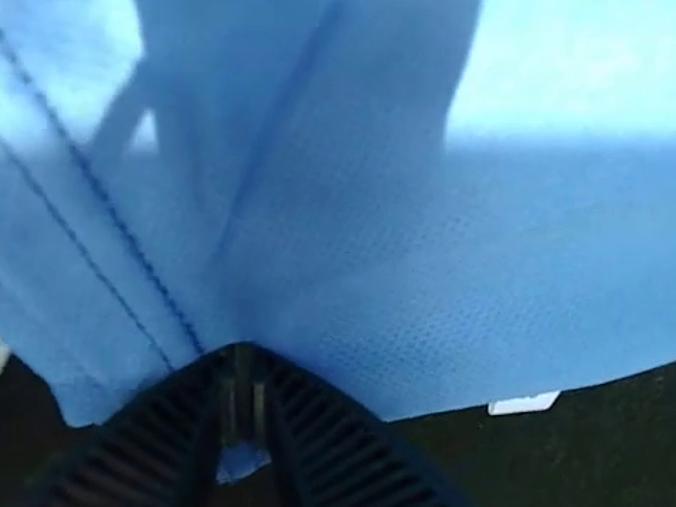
Relative to the camera, the spot at column 468, row 477 sits at a depth of 6 inches.
The camera is separated from the spot at column 557, row 159 by 5 inches.
In this photo, of the spot at column 349, row 361 and the spot at column 87, row 452, the more distant one is the spot at column 349, row 361.
A straight line from the spot at column 349, row 361 to the spot at column 87, row 452 would be 2 inches long.
The range from the camera to the spot at column 417, row 402 is 5 inches.
Looking through the camera, the spot at column 114, row 453 is about 4 inches away.
The spot at column 148, row 299 is at a depth of 5 inches.
